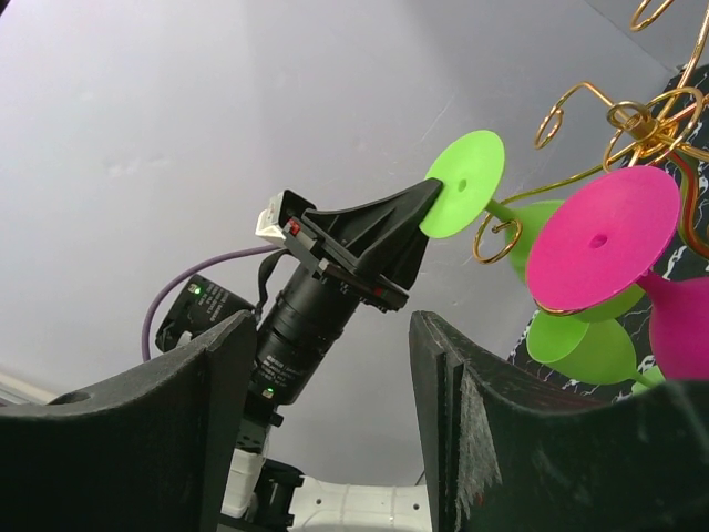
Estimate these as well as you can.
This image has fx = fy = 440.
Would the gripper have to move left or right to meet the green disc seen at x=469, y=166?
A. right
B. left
A
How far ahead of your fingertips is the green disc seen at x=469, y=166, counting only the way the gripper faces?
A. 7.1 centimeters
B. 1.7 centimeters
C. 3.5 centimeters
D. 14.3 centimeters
D
